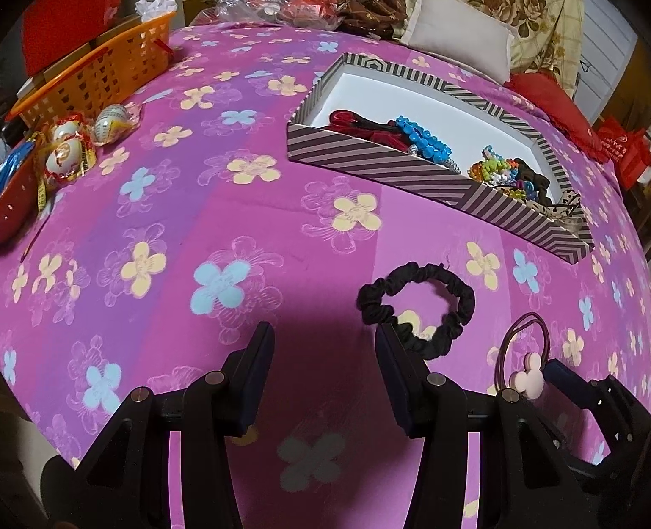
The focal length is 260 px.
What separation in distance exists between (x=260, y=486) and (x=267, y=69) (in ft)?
1.538

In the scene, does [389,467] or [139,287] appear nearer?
[389,467]

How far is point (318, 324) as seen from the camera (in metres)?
0.149

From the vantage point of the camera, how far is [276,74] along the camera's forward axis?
29.7 centimetres

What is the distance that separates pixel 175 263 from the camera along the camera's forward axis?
0.156m

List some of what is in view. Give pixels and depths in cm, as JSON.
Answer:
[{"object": "black scrunchie", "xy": [416, 307], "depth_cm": 15.8}]

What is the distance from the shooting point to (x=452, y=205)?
0.663 ft

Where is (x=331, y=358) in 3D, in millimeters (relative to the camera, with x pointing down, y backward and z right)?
(53, -141, 4)

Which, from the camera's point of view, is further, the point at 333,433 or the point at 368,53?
the point at 368,53

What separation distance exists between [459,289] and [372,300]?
57 millimetres

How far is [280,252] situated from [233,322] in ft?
0.179

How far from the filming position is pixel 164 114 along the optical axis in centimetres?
23.7

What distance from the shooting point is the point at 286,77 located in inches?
11.46

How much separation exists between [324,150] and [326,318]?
12.6 centimetres

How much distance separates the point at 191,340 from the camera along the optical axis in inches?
5.32

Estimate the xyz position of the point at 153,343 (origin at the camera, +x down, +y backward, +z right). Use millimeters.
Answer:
(48, -130, -106)

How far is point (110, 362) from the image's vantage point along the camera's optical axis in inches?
4.65

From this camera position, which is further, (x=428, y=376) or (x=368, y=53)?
(x=368, y=53)
